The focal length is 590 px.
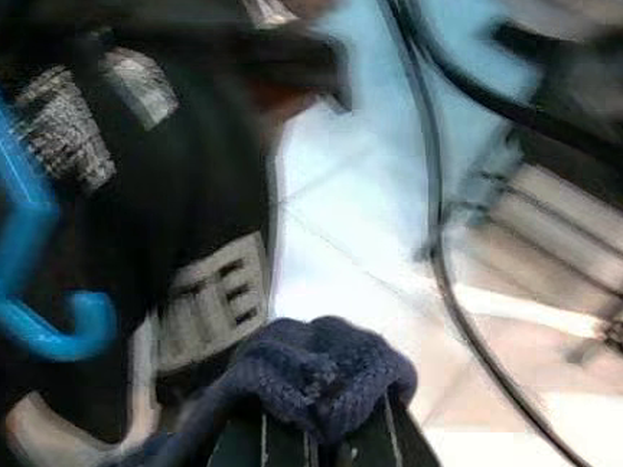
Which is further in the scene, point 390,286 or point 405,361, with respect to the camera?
point 390,286

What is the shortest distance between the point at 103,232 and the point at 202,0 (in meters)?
0.19

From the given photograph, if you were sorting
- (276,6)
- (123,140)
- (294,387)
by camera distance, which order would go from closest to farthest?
(294,387) → (123,140) → (276,6)

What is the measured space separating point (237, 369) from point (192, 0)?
0.34m

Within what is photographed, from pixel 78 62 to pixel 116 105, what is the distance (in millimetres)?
30

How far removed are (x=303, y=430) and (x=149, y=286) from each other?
0.24 meters

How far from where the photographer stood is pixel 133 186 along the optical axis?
0.28 meters

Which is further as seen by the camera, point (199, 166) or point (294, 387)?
point (199, 166)

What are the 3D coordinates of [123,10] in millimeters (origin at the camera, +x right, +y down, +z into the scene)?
(-105, -123, 325)

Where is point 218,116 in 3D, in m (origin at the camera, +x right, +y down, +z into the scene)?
(-0.052, -0.064, 0.324)

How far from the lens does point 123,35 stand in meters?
0.32

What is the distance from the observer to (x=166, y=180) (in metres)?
0.29

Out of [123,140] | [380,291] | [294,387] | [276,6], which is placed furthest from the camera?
[380,291]

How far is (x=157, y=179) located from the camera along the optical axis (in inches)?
11.37

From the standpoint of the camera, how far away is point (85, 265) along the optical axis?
0.27 metres

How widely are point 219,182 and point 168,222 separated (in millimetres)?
39

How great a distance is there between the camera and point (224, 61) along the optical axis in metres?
0.36

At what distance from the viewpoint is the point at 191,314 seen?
1.052ft

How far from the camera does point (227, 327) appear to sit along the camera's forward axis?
33.5cm

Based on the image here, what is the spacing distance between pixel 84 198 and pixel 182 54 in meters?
0.12

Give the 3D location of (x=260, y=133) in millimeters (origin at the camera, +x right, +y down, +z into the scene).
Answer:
(-30, -57, 340)

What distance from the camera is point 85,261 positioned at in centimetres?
27.1
